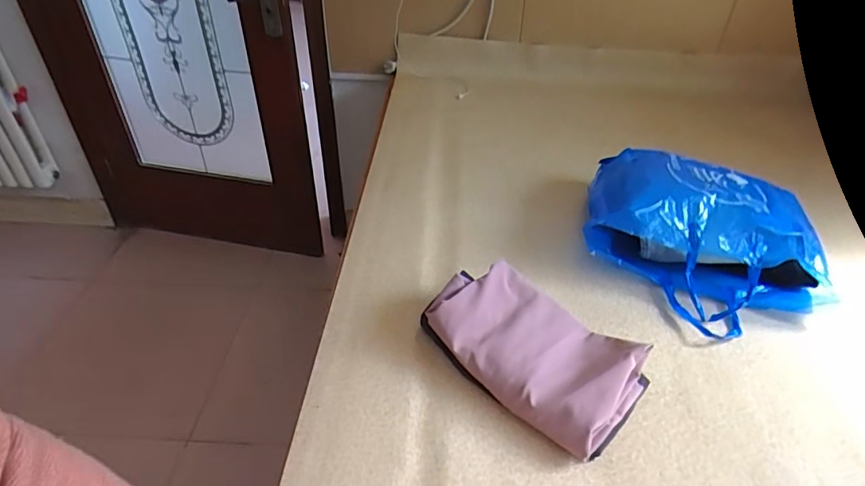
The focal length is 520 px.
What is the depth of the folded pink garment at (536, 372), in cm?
74.1
